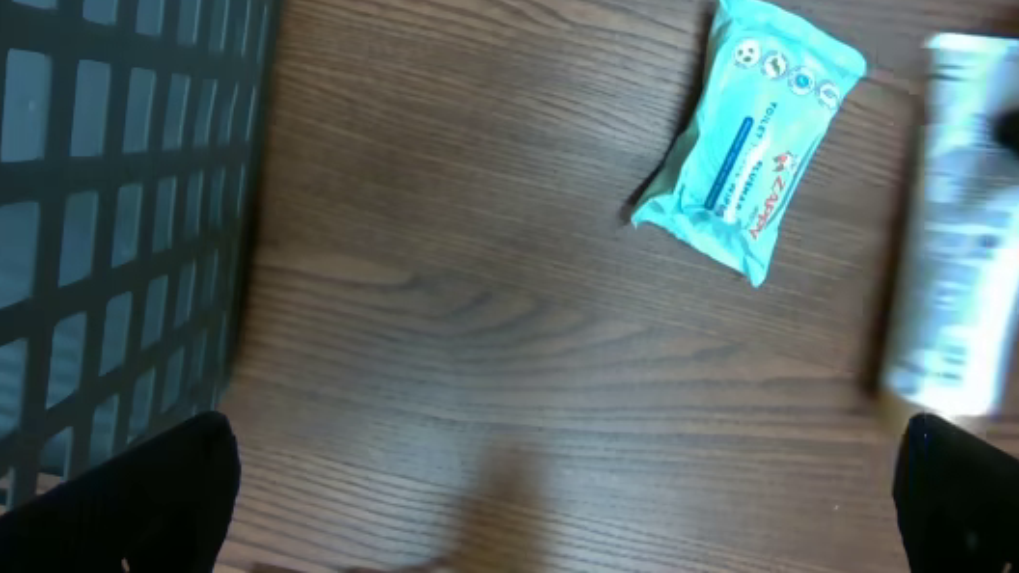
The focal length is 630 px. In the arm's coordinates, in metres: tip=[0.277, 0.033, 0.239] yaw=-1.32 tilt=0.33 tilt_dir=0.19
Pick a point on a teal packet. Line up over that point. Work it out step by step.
Teal packet: pixel (749, 134)
Where the gripper would land: (545, 231)
Error right in the picture ≈ 0.098 m
Error up in the picture ≈ 0.052 m
Picture right, in the arm's axes = (cos(yaw), sin(yaw)) = (cos(-1.32), sin(-1.32)) = (0.248, -0.969)
Picture up, in the arm's axes = (-sin(yaw), cos(yaw)) = (0.969, 0.248)
Move = error right * picture right + error up * picture up = 0.098 * (0.248, -0.969) + 0.052 * (0.969, 0.248) = (0.075, -0.082) m
New position = tip + move = (0.277, 0.033) + (0.075, -0.082) = (0.352, -0.049) m
Length of the move = sqrt(0.075^2 + (-0.082)^2) = 0.111 m
Lined up already (within 0.02 m)? 0.111 >= 0.02, so no
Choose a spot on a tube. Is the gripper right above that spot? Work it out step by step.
Tube: pixel (979, 238)
Where the gripper would land: (545, 231)
Error right in the picture ≈ 0.220 m
Error up in the picture ≈ 0.002 m
Picture right, in the arm's axes = (cos(yaw), sin(yaw)) = (cos(-1.32), sin(-1.32)) = (0.248, -0.969)
Picture up, in the arm's axes = (-sin(yaw), cos(yaw)) = (0.969, 0.248)
Move = error right * picture right + error up * picture up = 0.220 * (0.248, -0.969) + 0.002 * (0.969, 0.248) = (0.056, -0.213) m
New position = tip + move = (0.277, 0.033) + (0.056, -0.213) = (0.333, -0.180) m
Length of the move = sqrt(0.056^2 + (-0.213)^2) = 0.220 m
Lined up (within 0.02 m)? 0.220 >= 0.02, so no
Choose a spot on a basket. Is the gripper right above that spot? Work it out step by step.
Basket: pixel (91, 170)
Where the gripper would land: (545, 231)
Error right in the picture ≈ -0.130 m
Error up in the picture ≈ 0.037 m
Picture right, in the arm's axes = (cos(yaw), sin(yaw)) = (cos(-1.32), sin(-1.32)) = (0.248, -0.969)
Picture up, in the arm's axes = (-sin(yaw), cos(yaw)) = (0.969, 0.248)
Move = error right * picture right + error up * picture up = -0.130 * (0.248, -0.969) + 0.037 * (0.969, 0.248) = (0.004, 0.135) m
New position = tip + move = (0.277, 0.033) + (0.004, 0.135) = (0.281, 0.168) m
Length of the move = sqrt(0.004^2 + 0.135^2) = 0.135 m
Lined up (within 0.02 m)? 0.135 >= 0.02, so no
